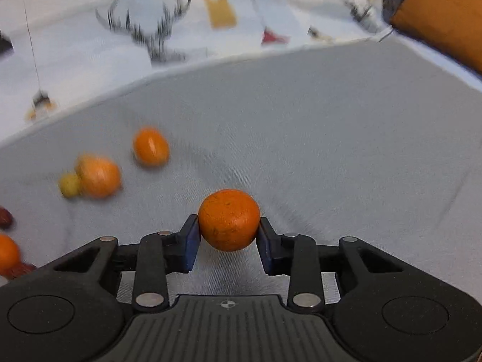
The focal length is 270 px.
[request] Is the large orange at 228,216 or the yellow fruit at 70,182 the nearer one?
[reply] large orange
